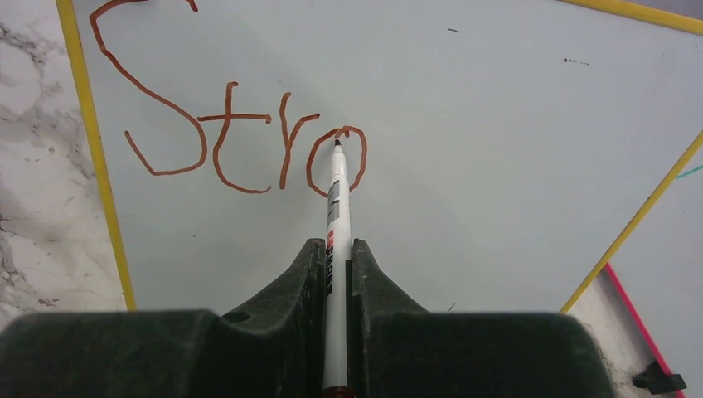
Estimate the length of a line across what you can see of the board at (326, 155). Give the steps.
Real span ≈ 34.4 cm
Opposite edges: (97, 155), (679, 155)
Apparent span = 679 - 97 = 582 px
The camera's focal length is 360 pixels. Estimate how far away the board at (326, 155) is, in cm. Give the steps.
Depth = focal length × real span / apparent span = 360 × 34.4 / 582 = 21.3 cm
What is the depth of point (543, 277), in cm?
27.8
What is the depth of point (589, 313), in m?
0.391
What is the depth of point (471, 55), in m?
0.180
